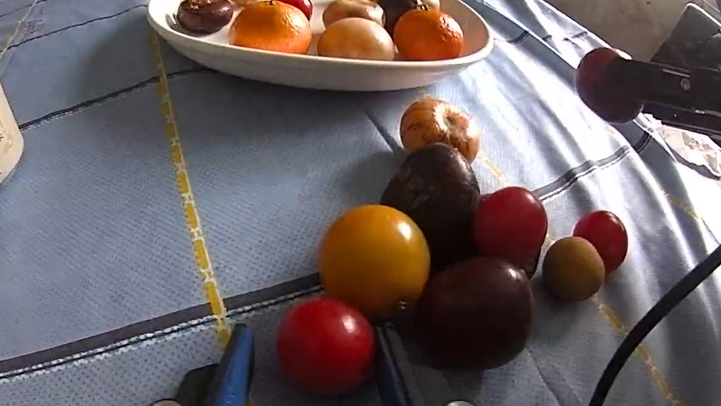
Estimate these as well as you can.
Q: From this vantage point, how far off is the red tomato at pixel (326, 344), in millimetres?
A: 107
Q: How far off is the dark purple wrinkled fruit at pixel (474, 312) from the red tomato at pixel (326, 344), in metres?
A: 0.046
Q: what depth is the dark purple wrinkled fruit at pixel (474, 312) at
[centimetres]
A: 11.2
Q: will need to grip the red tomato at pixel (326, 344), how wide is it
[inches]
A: 1.1
